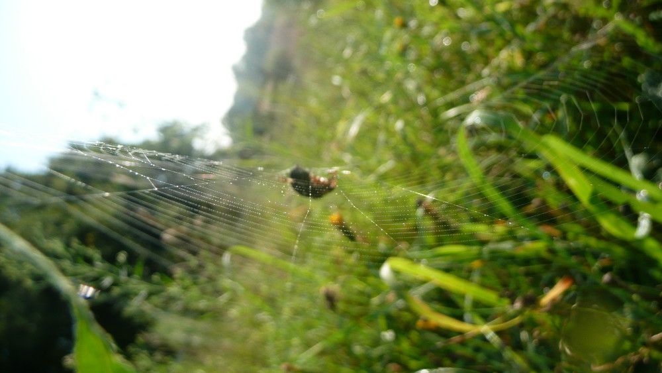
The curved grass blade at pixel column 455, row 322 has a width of 0.2 in.
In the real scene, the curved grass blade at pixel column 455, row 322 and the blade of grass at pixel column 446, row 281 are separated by 1.3 in, point to point.
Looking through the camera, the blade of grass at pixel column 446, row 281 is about 12.2 in away.
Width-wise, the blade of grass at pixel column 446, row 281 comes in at 0.3 in.
